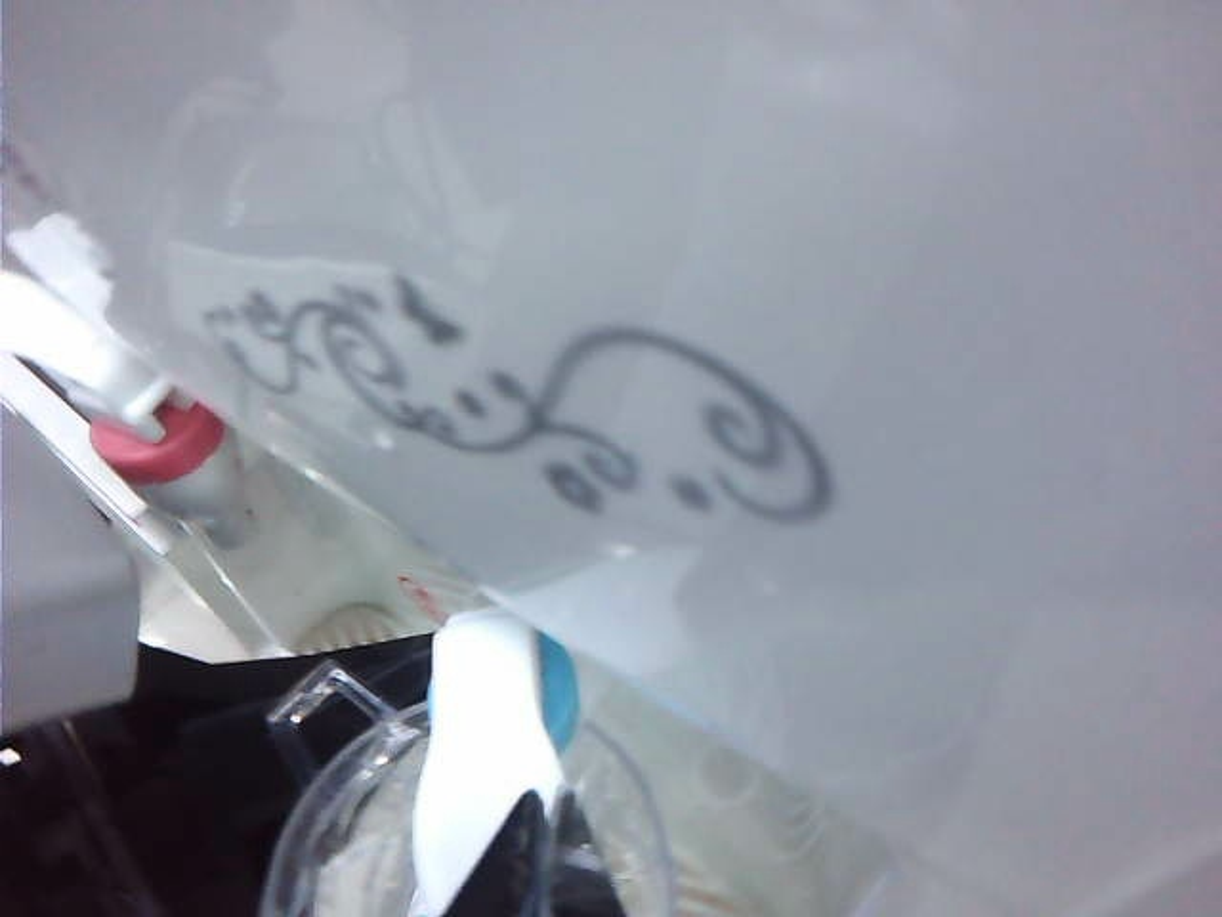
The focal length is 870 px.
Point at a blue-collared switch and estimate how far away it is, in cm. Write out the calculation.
Position in the image: (491, 734)
Edges: (427, 756), (562, 772)
Size in the image = √((562 - 427)² + (772 - 756)²) = 136 px
Actual size ≈ 1.8 cm
Distance = focal length · actual size / size in the image = 870 · 1.8 / 136 = 11.5 cm
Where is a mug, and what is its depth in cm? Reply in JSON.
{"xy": [365, 824], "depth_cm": 20.0}
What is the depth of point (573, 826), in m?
0.089
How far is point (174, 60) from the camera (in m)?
0.074
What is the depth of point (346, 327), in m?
0.086
